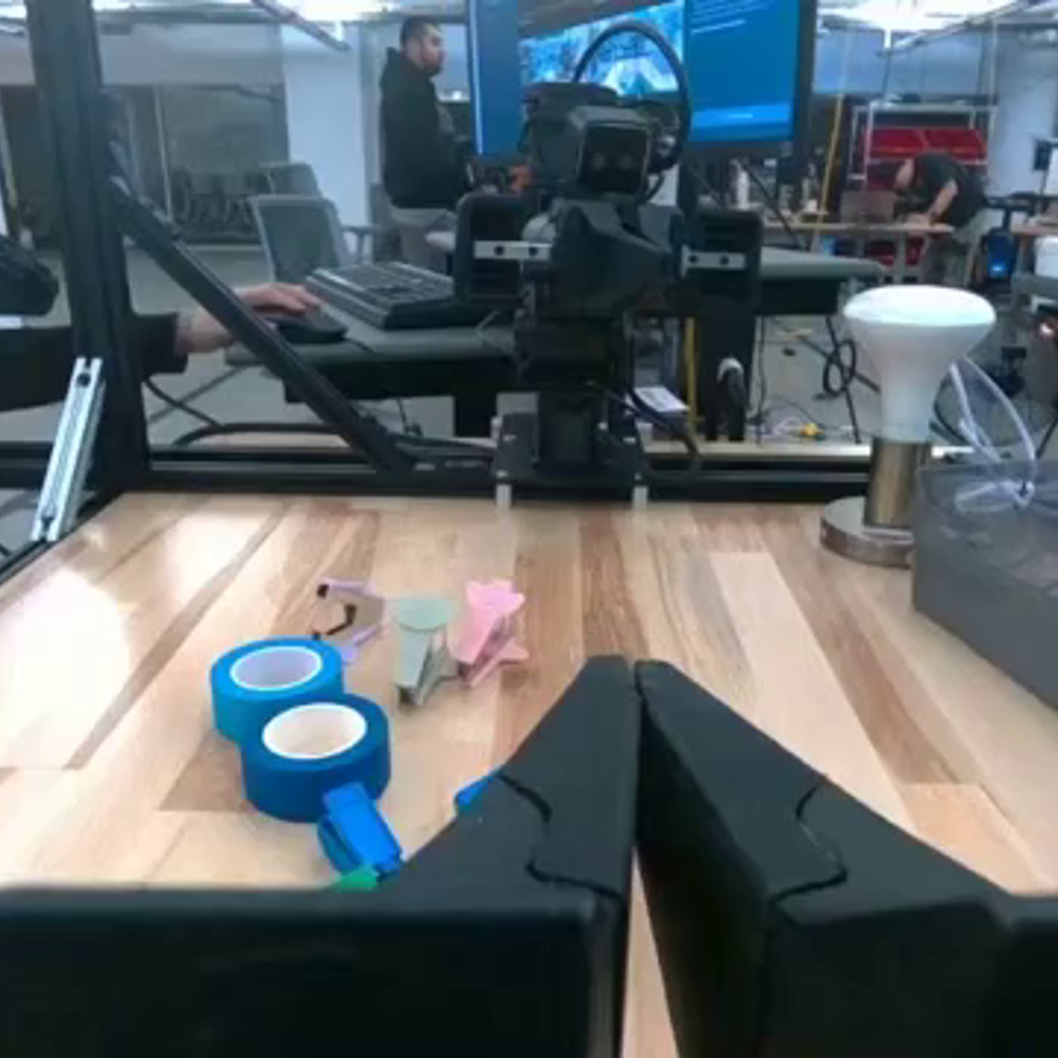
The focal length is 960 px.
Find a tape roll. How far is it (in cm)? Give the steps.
Position in the image: (277, 674)
Opposite edges: (215, 707), (332, 650)
Size in the image = sqrt((332 - 215)**2 + (707 - 650)**2) = 130 px
Actual size ~ 6.1 cm
Distance = focal length * actual size / size in the image = 960 * 6.1 / 130 = 45.0 cm
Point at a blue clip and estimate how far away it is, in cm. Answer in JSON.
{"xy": [354, 833], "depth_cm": 35.0}
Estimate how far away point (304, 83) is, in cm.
359.3
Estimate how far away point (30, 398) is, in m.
0.77
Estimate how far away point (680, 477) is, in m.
0.78
